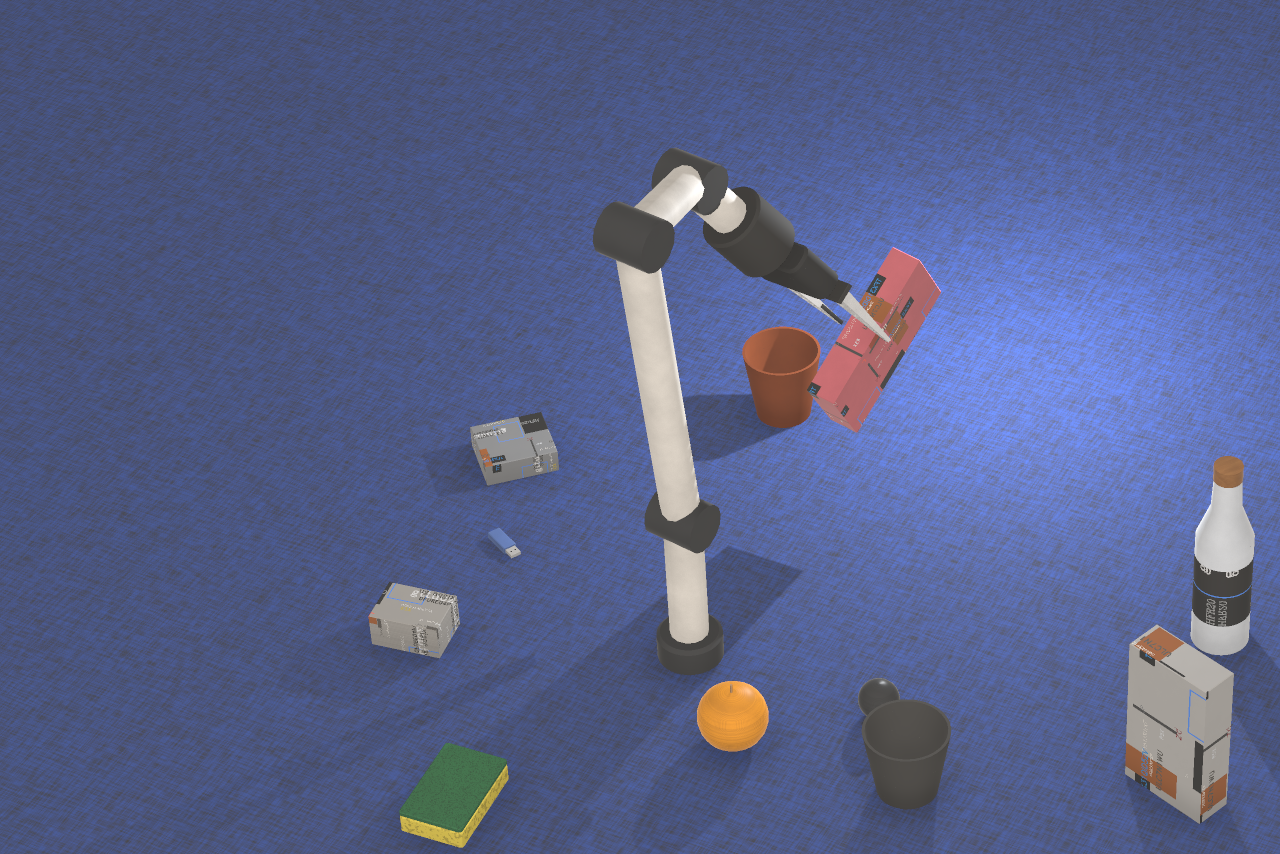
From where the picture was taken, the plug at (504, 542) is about 4.2 meters away.
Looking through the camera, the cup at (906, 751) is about 3.9 meters away.
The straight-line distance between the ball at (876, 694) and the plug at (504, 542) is 0.5 meters.
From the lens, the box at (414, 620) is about 4.1 meters away.
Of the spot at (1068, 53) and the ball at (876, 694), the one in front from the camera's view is the ball at (876, 694).
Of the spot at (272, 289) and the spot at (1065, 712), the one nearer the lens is the spot at (1065, 712).
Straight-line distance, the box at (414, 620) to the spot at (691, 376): 0.5 meters.
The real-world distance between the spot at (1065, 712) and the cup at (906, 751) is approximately 0.2 meters.
